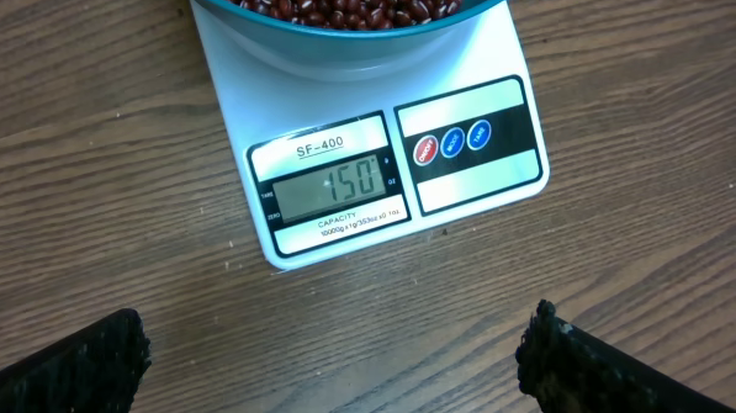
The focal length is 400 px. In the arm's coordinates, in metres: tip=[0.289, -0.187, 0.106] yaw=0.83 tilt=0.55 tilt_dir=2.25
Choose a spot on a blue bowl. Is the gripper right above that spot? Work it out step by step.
Blue bowl: at (397, 38)
Where the gripper would land: (320, 275)
Gap right in the image ≈ 0.018 m
Gap up in the image ≈ 0.080 m
Image right, in the arm's axes = (cos(yaw), sin(yaw)) = (cos(0.83), sin(0.83)) = (0.675, 0.738)
Image up, in the arm's axes = (-sin(yaw), cos(yaw)) = (-0.738, 0.675)
Move = gap right × image right + gap up × image up = 0.018 × (0.675, 0.738) + 0.080 × (-0.738, 0.675) = (-0.047, 0.067) m
Target = tip + move = (0.289, -0.187) + (-0.047, 0.067) = (0.242, -0.120) m
Length of the move = √((-0.047)² + 0.067²) = 0.082 m
Lined up (within 0.02 m)? 0.082 ≥ 0.02, so no
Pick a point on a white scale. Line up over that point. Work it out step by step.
White scale: at (388, 148)
Where the gripper would land: (320, 275)
Gap right in the image ≈ 0.031 m
Gap up in the image ≈ 0.064 m
Image right, in the arm's axes = (cos(yaw), sin(yaw)) = (cos(0.83), sin(0.83)) = (0.675, 0.738)
Image up, in the arm's axes = (-sin(yaw), cos(yaw)) = (-0.738, 0.675)
Move = gap right × image right + gap up × image up = 0.031 × (0.675, 0.738) + 0.064 × (-0.738, 0.675) = (-0.026, 0.066) m
Target = tip + move = (0.289, -0.187) + (-0.026, 0.066) = (0.263, -0.121) m
Length of the move = √((-0.026)² + 0.066²) = 0.071 m
Lined up before moving (within 0.02 m)? 0.071 ≥ 0.02, so no
